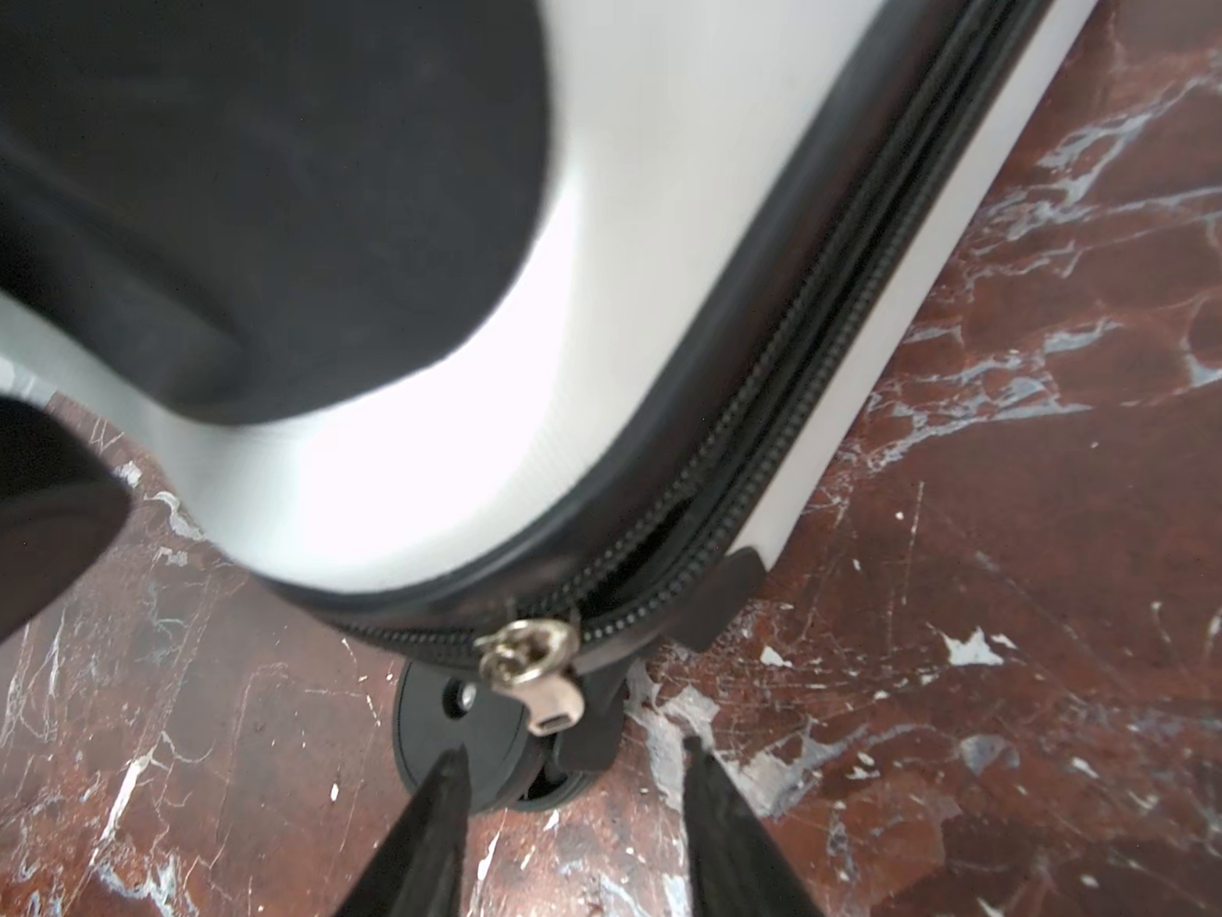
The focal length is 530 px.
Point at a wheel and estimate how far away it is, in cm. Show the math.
Position in the image: (449, 711)
Opposite edges: (393, 721), (590, 785)
Size in pixels = √((590 − 393)² + (785 − 721)²) = 207 px
True size ≈ 6.2 cm
Distance from the camera = focal length × true size ÷ size in pixels = 530 × 6.2 ÷ 207 = 15.9 cm
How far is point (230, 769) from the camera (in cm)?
24.0
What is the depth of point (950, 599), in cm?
14.7
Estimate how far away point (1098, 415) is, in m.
0.15
